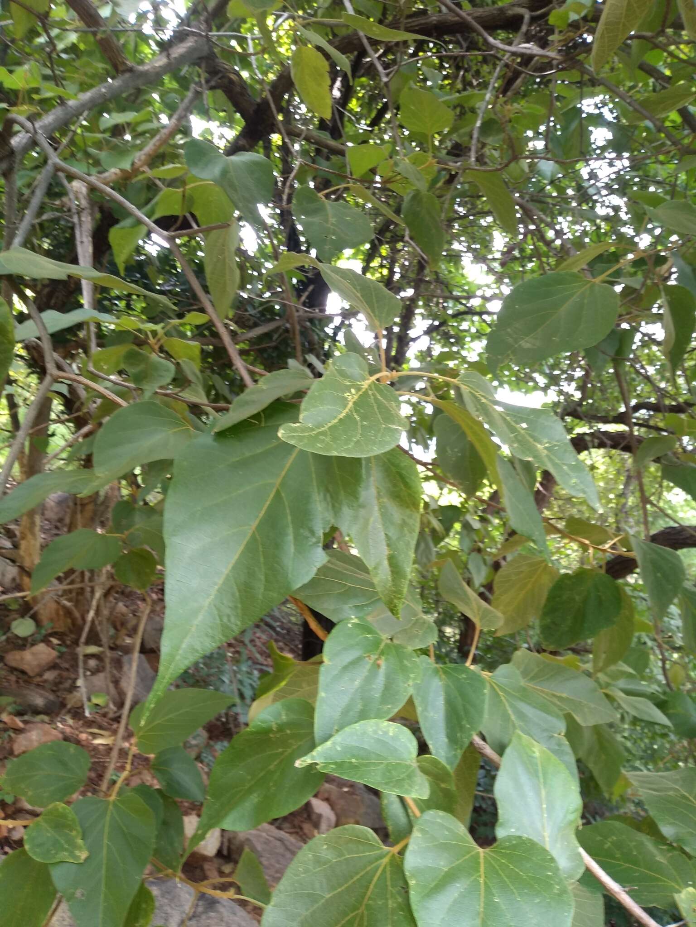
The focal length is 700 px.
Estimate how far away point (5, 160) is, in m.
0.530
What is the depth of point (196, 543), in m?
0.346
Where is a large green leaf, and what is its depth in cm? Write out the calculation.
Location: (237, 537)
Edge pixels: (156, 695), (290, 406)
Size in pixels = sqrt((290 - 156)^2 + (695 - 406)^2) = 319 px
Physical size: about 16.3 cm
Distance = focal length * physical size / size in pixels = 700 * 16.3 / 319 = 35.8 cm
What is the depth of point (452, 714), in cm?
41.4
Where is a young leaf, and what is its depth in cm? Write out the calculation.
Location: (261, 770)
Edge pixels: (188, 850), (311, 705)
Size in pixels = sqrt((311 - 188)^2 + (850 - 705)^2) = 190 px
Physical size: about 11.0 cm
Distance = focal length * physical size / size in pixels = 700 * 11.0 / 190 = 40.5 cm
